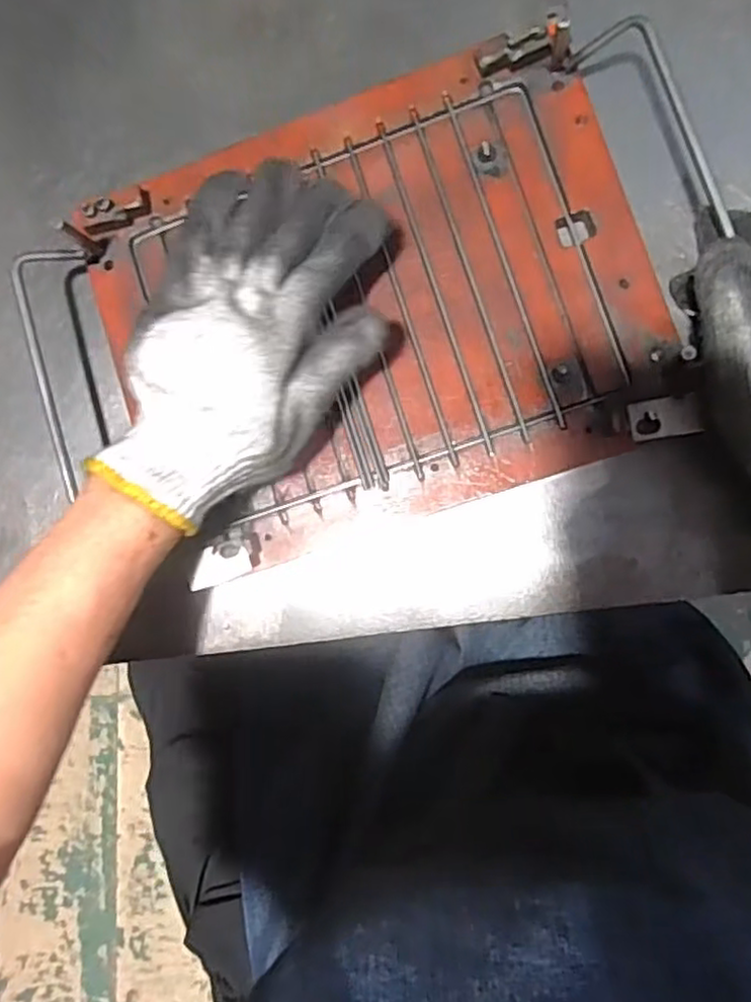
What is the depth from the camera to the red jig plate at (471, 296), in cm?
38.5
